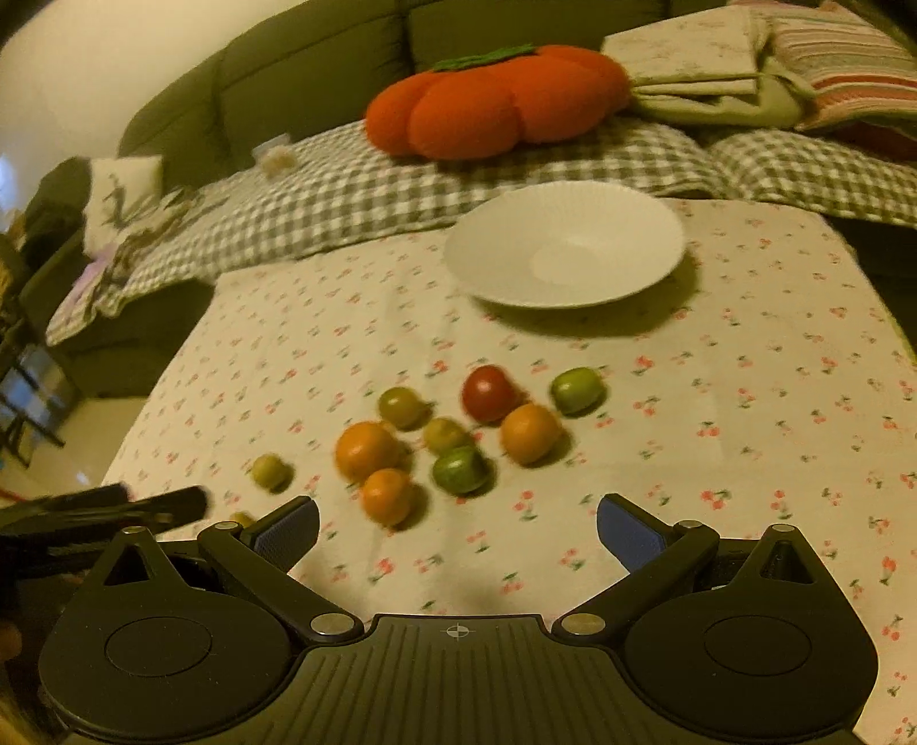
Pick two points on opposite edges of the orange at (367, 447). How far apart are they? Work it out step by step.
Actual size ≈ 4.1 cm
Edge pixels: (336, 464), (393, 435)
Apparent size = √((393 − 336)² + (464 − 435)²) = 64 px
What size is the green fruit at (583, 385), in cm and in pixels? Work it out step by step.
Actual size ≈ 3.4 cm
Edge pixels: (553, 401), (601, 377)
Apparent size = √((601 − 553)² + (401 − 377)²) = 54 px
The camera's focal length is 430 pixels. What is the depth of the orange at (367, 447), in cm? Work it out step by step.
Distance = focal length × actual size / apparent size = 430 × 4.1 / 64 = 27.5 cm
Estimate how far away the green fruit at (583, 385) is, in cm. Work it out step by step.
Distance = focal length × actual size / apparent size = 430 × 3.4 / 54 = 27.1 cm
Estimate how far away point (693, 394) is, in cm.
25.4
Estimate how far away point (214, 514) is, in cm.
29.8
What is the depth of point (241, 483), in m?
0.311
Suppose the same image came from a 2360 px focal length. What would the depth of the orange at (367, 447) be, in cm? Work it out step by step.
Distance = focal length × actual size / apparent size = 2360 × 4.1 / 64 = 151.2 cm
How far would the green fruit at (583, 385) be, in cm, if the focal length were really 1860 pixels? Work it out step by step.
Distance = focal length × actual size / apparent size = 1860 × 3.4 / 54 = 117.1 cm
